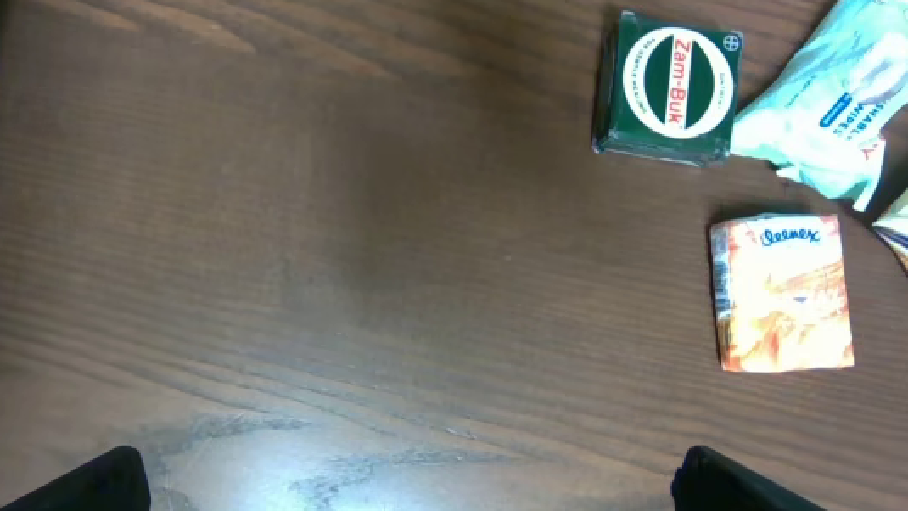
A card covers exactly one half of the image, left or right. Which half must it be if the teal packet at [868, 63] is hidden? right
Which way should I slide the picture under the crop box to centre the teal packet at [868, 63], right or left? left
Should a planner that only sees the left half of the picture be able to grasp the green tin at [667, 82]? no
